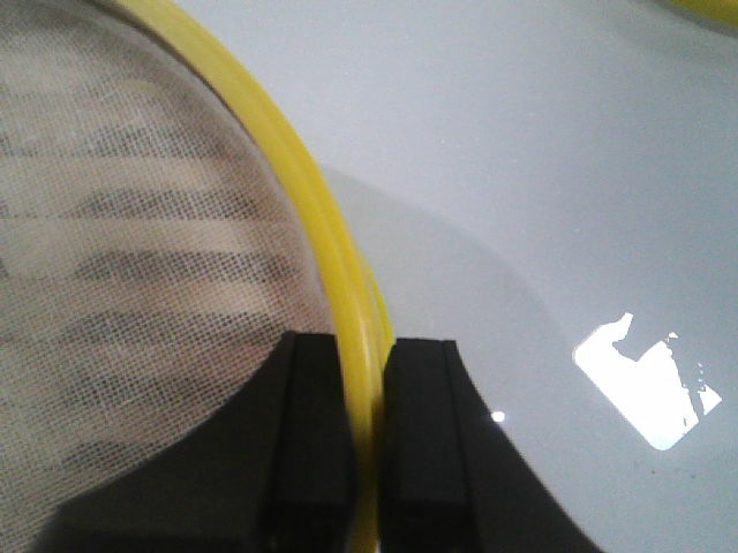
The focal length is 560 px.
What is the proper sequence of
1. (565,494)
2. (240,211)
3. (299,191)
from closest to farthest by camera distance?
(299,191) < (240,211) < (565,494)

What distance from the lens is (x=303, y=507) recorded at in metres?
0.07

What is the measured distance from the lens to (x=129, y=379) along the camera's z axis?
14.4 cm

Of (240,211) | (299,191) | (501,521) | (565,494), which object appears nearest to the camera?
(501,521)

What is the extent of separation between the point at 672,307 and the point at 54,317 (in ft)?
0.71

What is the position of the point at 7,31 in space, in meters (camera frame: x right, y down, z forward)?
(-0.096, -0.058, 0.151)

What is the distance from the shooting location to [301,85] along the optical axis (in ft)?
0.80

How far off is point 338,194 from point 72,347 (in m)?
0.12

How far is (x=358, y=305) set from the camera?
98mm

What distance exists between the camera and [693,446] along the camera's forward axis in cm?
21.7

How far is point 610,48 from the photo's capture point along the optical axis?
0.788 ft

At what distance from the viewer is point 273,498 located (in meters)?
0.07

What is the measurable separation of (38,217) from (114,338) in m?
0.04

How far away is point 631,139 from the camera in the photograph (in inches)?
9.24

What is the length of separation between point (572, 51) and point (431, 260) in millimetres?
108

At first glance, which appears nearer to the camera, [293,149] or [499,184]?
[293,149]

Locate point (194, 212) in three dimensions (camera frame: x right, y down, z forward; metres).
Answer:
(-0.045, -0.010, 0.145)

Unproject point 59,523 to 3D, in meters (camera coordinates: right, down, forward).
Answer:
(-0.033, 0.029, 0.061)

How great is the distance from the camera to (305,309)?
14.1 cm

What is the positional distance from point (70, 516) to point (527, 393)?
0.619 ft

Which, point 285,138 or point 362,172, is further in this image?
point 362,172

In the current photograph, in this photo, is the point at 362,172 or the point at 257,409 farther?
the point at 362,172

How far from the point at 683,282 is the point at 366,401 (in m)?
0.18
